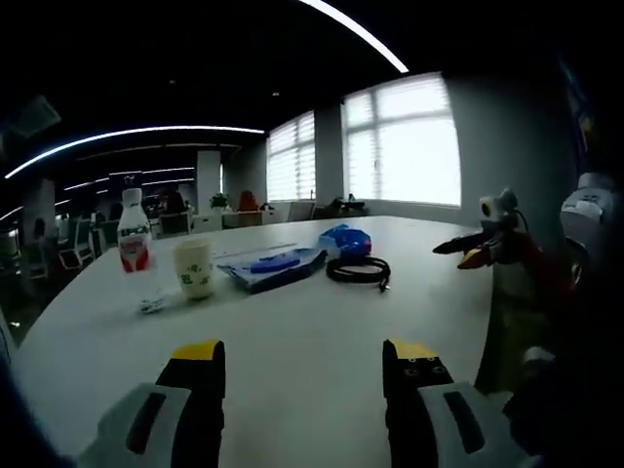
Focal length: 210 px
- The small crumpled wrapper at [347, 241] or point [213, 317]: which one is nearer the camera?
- point [213, 317]
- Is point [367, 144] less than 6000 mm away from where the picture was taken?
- yes
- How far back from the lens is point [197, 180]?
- around 460.2 cm
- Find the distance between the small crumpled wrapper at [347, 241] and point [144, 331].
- around 45.3 cm
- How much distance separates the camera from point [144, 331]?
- around 18.3 cm
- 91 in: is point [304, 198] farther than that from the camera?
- yes
